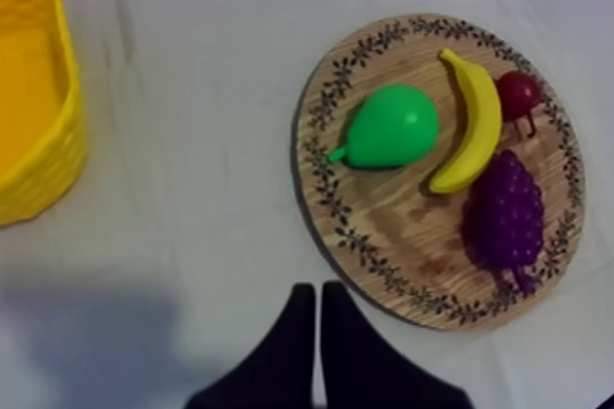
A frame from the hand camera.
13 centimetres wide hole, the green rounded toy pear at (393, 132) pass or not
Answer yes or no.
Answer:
Yes
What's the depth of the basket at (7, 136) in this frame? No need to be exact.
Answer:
Close to 34 centimetres.
